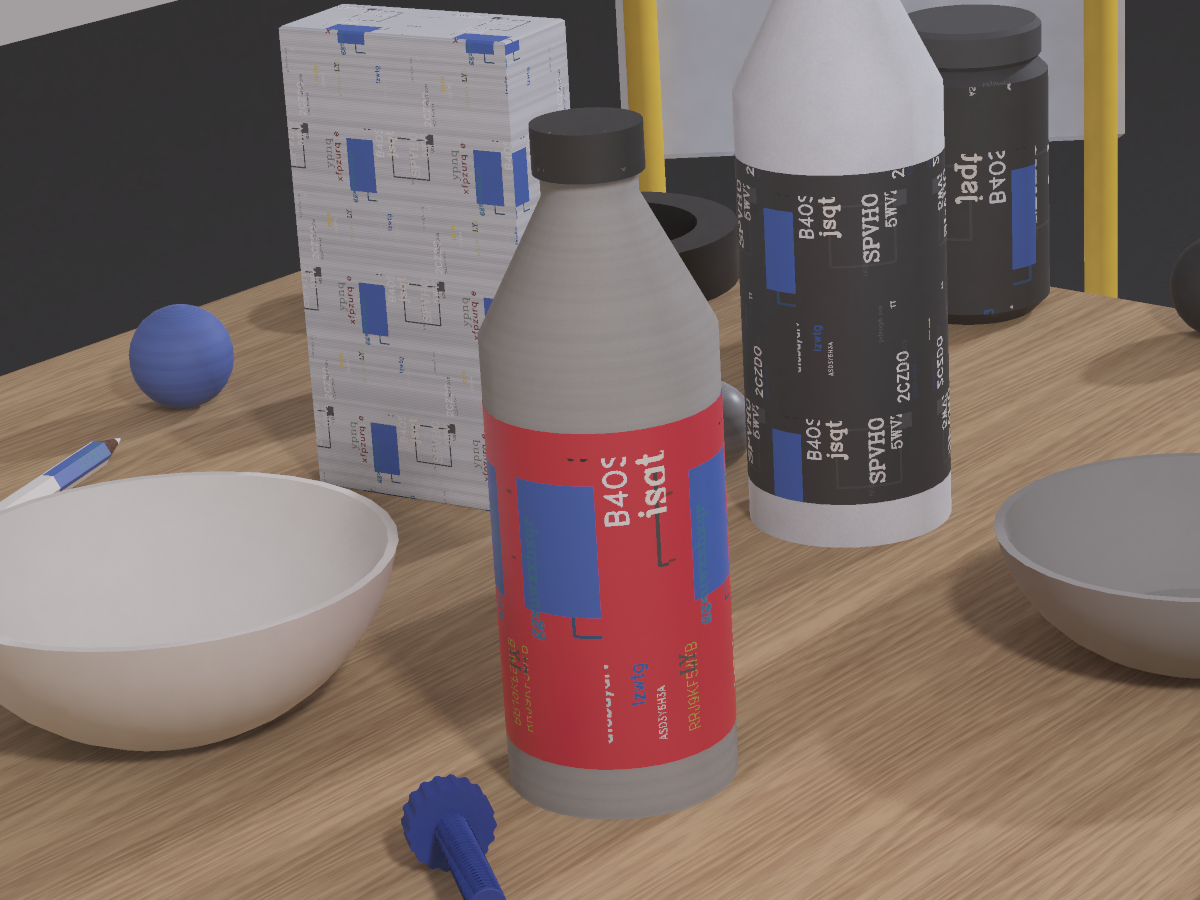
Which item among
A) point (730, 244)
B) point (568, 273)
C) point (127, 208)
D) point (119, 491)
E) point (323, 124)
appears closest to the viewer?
point (568, 273)

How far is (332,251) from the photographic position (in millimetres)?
1076

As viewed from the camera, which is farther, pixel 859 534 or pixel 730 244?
pixel 730 244

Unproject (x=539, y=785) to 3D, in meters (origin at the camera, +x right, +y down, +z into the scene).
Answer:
(-0.017, 0.092, 0.858)

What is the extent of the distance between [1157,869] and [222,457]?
45.2 cm

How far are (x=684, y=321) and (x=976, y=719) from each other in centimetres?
16.1

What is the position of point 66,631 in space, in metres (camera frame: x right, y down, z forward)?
(-0.164, 0.056, 0.964)

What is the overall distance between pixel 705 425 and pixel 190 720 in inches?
6.78

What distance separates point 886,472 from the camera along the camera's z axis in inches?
40.18

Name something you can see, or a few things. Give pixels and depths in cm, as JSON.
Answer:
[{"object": "box", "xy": [410, 227], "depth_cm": 105.5}, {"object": "bowl", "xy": [180, 590], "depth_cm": 98.1}]

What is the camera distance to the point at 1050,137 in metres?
2.631

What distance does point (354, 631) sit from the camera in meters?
0.899

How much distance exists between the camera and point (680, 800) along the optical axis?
853 mm

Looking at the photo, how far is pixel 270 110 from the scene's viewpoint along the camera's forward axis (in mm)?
5702

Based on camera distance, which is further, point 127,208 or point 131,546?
point 127,208

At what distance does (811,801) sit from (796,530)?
0.626 feet

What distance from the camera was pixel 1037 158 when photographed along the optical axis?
4.025ft

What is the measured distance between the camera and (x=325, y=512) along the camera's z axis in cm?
96.9
